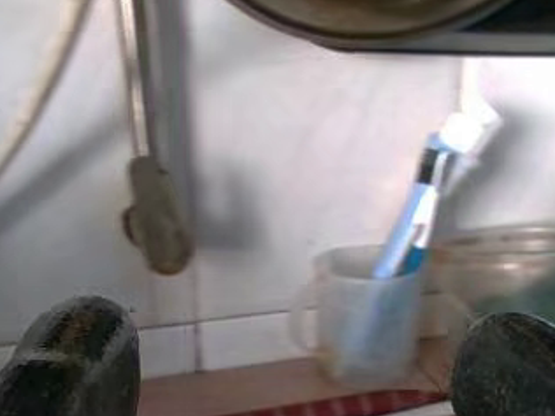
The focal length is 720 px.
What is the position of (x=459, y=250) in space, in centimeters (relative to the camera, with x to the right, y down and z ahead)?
(11.5, 2.8, 45.3)

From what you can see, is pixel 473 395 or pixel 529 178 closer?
pixel 473 395

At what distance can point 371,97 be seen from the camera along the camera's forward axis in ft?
1.57

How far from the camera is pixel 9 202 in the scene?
42.2 cm

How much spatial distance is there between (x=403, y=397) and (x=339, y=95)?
200 mm

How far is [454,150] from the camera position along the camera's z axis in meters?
0.42

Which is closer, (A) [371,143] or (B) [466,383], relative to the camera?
(B) [466,383]

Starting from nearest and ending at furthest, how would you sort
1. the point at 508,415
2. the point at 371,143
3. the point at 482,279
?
the point at 508,415 < the point at 482,279 < the point at 371,143

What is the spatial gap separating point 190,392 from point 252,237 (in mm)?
111

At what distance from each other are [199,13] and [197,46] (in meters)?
0.02

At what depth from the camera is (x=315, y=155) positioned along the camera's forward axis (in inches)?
18.74

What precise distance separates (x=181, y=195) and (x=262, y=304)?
97 millimetres

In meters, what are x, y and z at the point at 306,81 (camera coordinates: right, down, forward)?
(0.018, -0.080, 0.463)

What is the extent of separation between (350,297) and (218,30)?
0.18 metres

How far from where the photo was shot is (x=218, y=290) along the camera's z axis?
47.8 centimetres

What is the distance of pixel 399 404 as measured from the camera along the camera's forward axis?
441mm

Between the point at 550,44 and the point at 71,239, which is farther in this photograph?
the point at 550,44

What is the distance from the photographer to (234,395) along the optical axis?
45.1cm

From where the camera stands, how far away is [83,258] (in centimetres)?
44.3

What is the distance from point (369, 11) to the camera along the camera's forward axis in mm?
415

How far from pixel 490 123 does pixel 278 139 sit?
0.13 meters

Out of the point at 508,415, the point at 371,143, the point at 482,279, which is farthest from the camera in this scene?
the point at 371,143

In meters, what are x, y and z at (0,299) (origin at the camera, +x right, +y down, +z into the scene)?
(-0.175, 0.057, 0.433)
